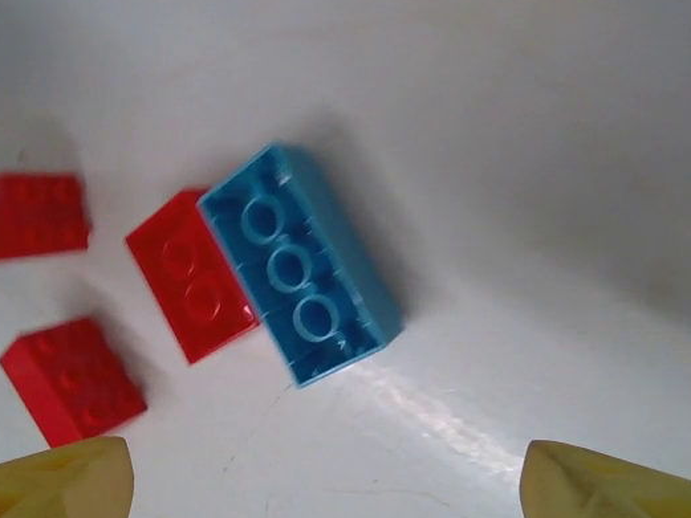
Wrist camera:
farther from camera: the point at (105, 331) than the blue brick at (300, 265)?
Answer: yes
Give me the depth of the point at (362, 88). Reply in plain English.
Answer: 155 mm or so.
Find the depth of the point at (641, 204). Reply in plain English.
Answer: I'd say 132 mm.
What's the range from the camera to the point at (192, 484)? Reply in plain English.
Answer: About 202 mm.
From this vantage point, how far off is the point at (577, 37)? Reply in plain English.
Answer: About 133 mm.
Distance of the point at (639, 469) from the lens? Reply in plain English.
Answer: The point at (639, 469) sits about 80 mm away.
